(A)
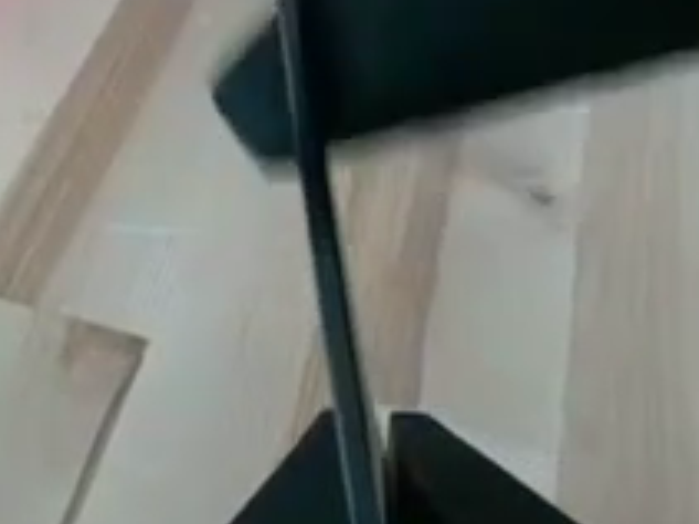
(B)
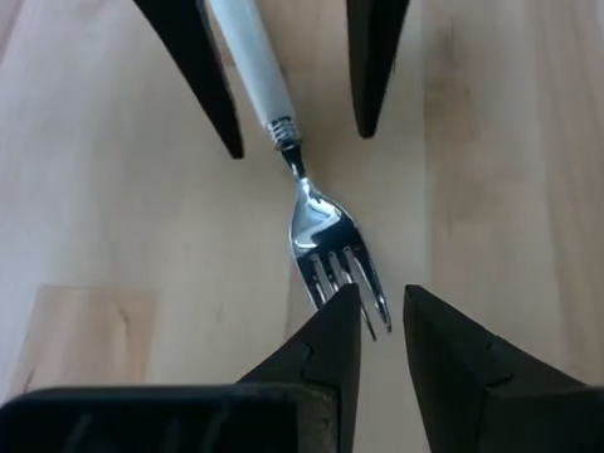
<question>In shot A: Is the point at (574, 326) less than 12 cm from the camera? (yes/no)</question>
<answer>No</answer>
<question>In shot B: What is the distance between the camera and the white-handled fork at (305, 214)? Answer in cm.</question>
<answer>Approximately 15 cm</answer>
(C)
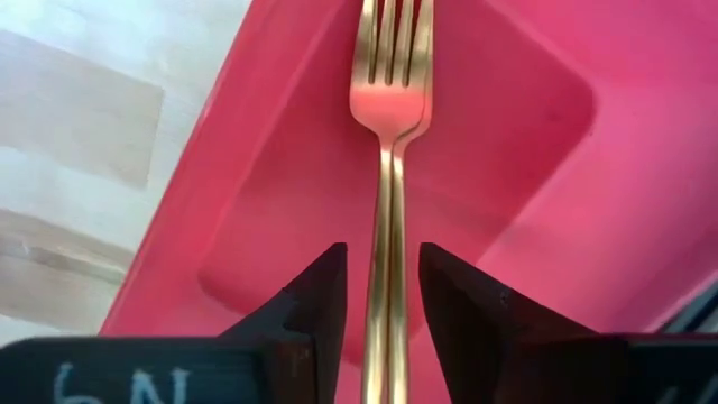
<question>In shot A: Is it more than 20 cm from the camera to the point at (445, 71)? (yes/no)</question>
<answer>No</answer>
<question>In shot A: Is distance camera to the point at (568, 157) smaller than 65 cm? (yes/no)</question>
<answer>Yes</answer>
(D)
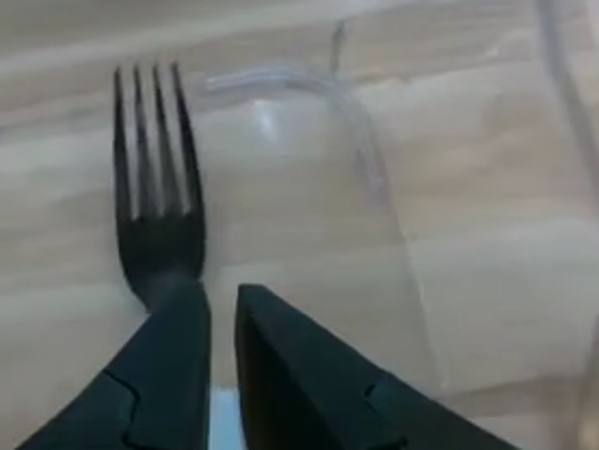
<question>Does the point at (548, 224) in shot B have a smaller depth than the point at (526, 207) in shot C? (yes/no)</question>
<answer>Yes</answer>
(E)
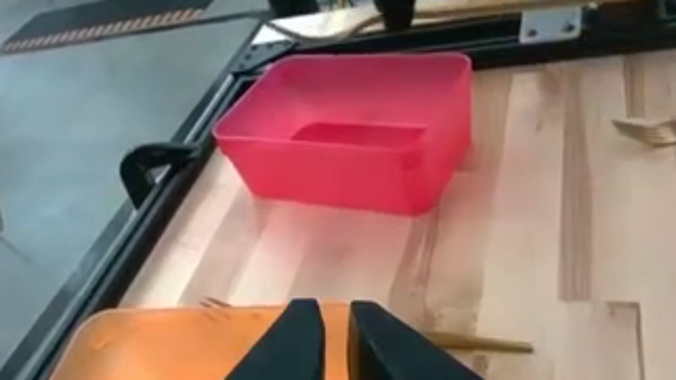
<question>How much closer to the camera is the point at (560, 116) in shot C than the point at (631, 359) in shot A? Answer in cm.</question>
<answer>10 cm</answer>
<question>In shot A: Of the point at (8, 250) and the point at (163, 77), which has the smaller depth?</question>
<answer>The point at (8, 250)</answer>
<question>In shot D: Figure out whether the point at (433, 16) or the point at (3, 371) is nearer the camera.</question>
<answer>The point at (3, 371)</answer>
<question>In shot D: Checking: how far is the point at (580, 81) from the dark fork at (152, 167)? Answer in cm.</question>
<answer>Approximately 11 cm</answer>
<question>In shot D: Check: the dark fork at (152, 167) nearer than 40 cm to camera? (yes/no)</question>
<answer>Yes</answer>
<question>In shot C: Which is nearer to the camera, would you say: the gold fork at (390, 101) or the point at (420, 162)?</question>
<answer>The gold fork at (390, 101)</answer>
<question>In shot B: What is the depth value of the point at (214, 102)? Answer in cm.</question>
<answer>Approximately 13 cm</answer>
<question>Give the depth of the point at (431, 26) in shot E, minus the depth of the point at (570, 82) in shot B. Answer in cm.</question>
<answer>57 cm</answer>
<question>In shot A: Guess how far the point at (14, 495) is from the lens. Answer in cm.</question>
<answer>Approximately 19 cm</answer>
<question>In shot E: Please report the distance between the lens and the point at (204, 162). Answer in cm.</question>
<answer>Approximately 64 cm</answer>
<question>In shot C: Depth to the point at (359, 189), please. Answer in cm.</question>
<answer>Approximately 15 cm</answer>
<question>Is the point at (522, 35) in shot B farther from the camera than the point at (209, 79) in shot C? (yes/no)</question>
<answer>Yes</answer>
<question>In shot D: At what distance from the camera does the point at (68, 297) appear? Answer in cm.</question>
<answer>Approximately 18 cm</answer>
